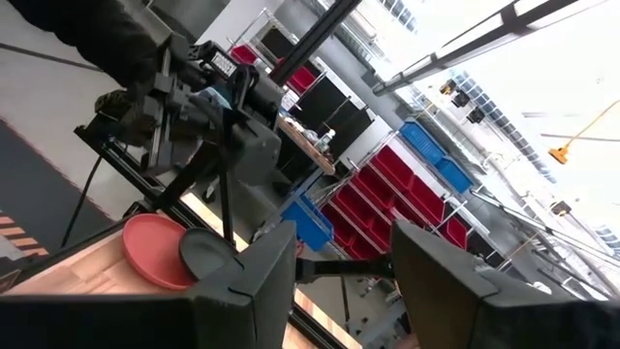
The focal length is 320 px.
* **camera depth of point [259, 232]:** 2.89m
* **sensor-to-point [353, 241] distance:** 3.79m
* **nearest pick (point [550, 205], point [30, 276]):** Point [30, 276]
